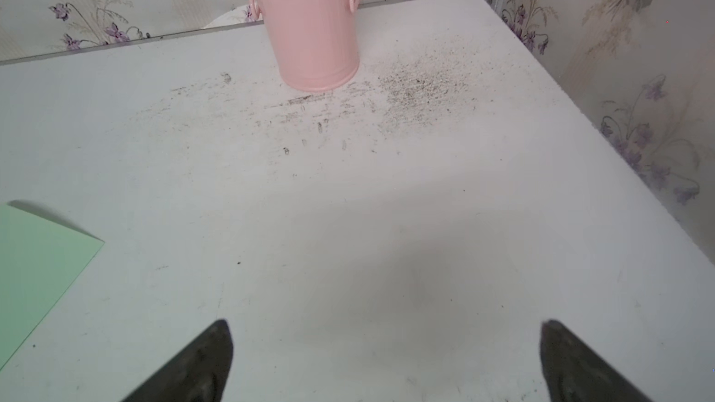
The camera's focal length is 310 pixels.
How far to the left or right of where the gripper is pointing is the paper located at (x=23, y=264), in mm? Left: 269 mm.
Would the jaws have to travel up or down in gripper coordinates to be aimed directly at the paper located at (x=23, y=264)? Down.
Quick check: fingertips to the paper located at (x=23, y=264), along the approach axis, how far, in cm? About 11.0 cm.
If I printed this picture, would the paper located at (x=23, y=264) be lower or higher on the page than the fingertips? Higher.
